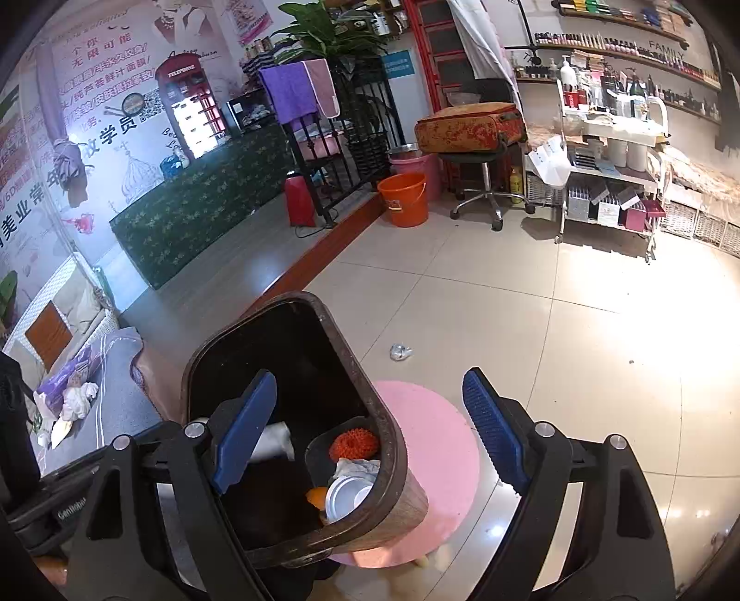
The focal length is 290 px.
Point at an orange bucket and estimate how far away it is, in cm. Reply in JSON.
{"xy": [404, 199], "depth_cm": 147.3}
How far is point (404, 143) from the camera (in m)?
1.972
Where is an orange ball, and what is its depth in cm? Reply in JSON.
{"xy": [354, 442], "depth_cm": 43.1}
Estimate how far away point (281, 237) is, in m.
1.693
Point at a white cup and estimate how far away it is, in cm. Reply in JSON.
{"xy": [344, 497], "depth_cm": 30.3}
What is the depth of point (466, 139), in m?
1.112
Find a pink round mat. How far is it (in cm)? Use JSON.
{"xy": [439, 453], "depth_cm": 40.4}
